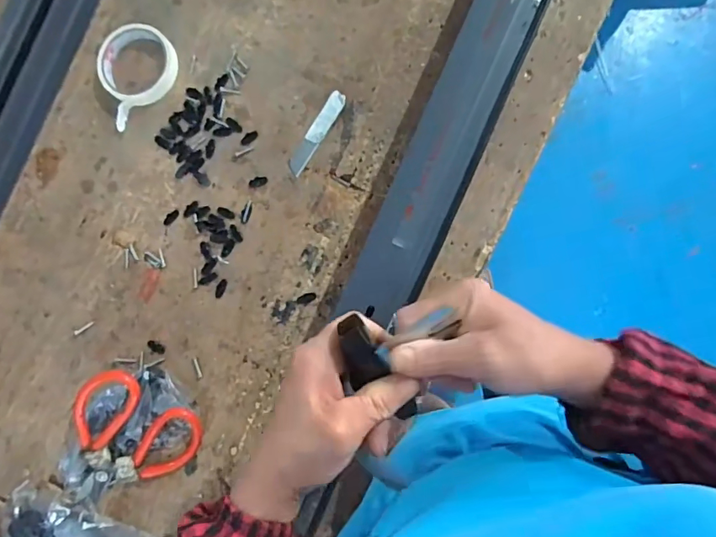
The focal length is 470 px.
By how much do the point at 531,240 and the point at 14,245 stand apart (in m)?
1.516

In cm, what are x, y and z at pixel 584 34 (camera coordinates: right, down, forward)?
(24.3, -25.3, 51.4)

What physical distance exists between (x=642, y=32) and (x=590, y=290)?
0.766 m

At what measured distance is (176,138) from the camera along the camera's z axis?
548mm

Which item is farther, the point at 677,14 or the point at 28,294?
the point at 677,14

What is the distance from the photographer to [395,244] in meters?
0.449

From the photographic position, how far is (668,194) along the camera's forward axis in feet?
4.399

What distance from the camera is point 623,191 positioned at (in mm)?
1398

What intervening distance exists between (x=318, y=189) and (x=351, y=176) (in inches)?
1.58

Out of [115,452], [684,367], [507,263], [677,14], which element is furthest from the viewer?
[507,263]

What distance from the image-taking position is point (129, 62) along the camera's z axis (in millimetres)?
556

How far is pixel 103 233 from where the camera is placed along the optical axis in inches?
21.73

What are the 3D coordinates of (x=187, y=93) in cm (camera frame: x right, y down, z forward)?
(-20.2, -20.6, 55.1)

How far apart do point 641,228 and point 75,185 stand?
1.442 metres

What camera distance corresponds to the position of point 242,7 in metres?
0.551

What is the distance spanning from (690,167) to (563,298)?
1.779 ft

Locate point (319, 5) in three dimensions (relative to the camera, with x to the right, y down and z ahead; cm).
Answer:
(-4.5, -30.4, 54.4)

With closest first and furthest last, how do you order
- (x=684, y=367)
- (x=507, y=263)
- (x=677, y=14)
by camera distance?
(x=684, y=367) → (x=677, y=14) → (x=507, y=263)

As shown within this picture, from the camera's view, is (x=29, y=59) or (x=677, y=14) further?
(x=677, y=14)

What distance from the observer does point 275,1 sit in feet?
1.798

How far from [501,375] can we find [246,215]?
1.164ft

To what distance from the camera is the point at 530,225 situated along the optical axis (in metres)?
1.663

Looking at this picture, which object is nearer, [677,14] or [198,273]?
[198,273]
